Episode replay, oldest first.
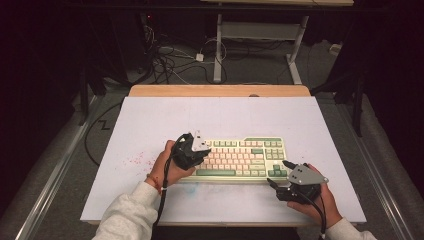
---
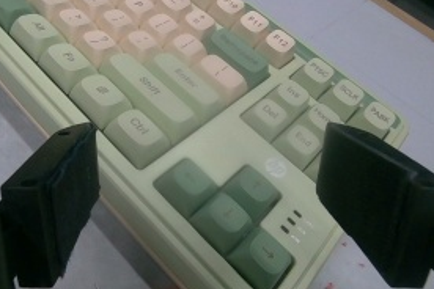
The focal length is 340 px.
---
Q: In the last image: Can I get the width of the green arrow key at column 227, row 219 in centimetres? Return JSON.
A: {"estimate_cm": 1.8}
